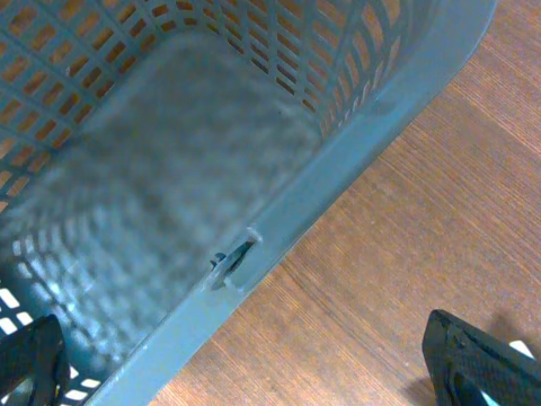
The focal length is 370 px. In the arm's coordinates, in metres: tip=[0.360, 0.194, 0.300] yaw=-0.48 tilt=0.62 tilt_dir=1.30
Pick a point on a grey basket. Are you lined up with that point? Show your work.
Grey basket: at (6, 68)
Going straight down, the gripper lands at: (289, 278)
Offset right in the picture: about -0.217 m
Offset up in the picture: about 0.169 m
Picture right, in the arm's axes = (cos(yaw), sin(yaw)) = (cos(-0.48), sin(-0.48)) = (0.887, -0.462)
Picture up, in the arm's axes = (-sin(yaw), cos(yaw)) = (0.462, 0.887)
Move = offset right * picture right + offset up * picture up = -0.217 * (0.887, -0.462) + 0.169 * (0.462, 0.887) = (-0.114, 0.250) m
New position = tip + move = (0.360, 0.194) + (-0.114, 0.250) = (0.246, 0.444) m
Distance to move = sqrt((-0.114)^2 + 0.250^2) = 0.275 m
Lined up (within 0.02 m)? 0.275 >= 0.02, so no
